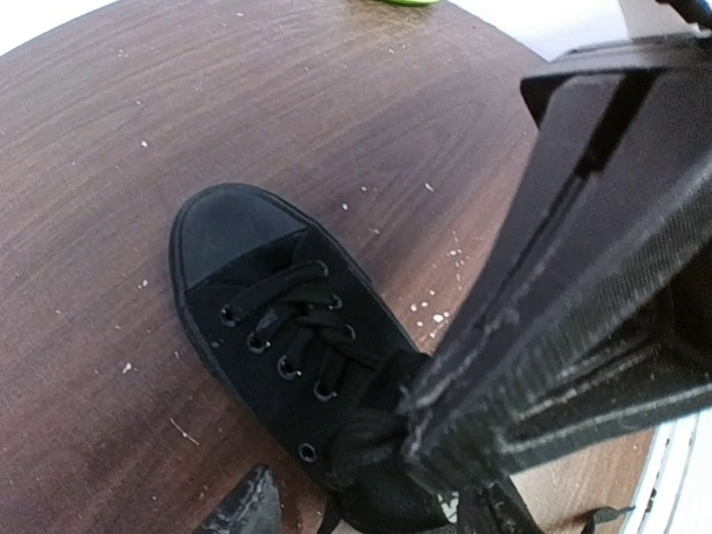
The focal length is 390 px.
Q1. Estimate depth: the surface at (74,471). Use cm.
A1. 13.8 cm

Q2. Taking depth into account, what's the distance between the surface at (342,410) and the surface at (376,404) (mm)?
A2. 29 mm

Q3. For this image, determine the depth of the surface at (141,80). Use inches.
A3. 11.0 in

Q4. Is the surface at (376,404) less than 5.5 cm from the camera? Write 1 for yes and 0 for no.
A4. 0

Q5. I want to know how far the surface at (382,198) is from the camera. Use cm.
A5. 26.1 cm

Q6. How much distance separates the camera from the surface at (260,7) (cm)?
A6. 38.0 cm

